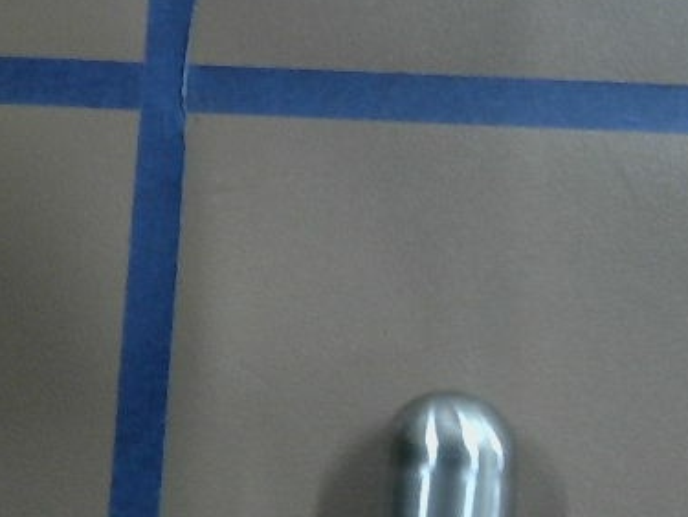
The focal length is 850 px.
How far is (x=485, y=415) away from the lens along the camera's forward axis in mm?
148

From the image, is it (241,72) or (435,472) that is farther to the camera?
(241,72)

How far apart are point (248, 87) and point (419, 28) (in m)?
0.036

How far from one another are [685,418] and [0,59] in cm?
15.2

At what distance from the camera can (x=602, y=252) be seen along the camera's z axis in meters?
0.162

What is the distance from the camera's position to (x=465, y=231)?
0.540 ft

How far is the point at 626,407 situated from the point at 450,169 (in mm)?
57

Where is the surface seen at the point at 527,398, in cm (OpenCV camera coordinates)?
(3.5, 2.7, 16.1)

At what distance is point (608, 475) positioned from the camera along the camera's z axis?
6.24 inches

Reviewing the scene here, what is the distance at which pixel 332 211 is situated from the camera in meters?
0.167

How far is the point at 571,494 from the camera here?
0.521 ft

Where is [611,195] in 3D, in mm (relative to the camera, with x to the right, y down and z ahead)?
(52, -12, 163)

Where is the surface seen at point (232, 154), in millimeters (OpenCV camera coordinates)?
(-22, -20, 170)

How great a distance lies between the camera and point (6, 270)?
17.1 cm

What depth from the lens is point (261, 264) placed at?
0.167 m

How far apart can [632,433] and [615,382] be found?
0.033ft

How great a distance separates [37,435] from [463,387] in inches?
3.24

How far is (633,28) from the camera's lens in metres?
0.166

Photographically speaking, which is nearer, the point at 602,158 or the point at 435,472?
the point at 435,472

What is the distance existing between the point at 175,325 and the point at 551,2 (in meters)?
0.098
